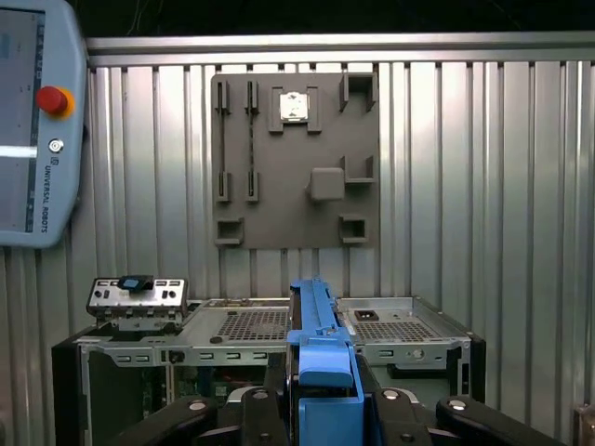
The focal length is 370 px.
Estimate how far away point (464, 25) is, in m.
1.277
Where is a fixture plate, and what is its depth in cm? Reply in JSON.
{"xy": [296, 163], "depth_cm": 45.9}
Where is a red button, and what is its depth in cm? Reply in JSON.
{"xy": [52, 99], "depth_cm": 40.9}
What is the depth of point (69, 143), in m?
0.430
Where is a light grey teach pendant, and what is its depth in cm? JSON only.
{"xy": [37, 185], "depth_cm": 43.1}
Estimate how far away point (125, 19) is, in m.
1.292
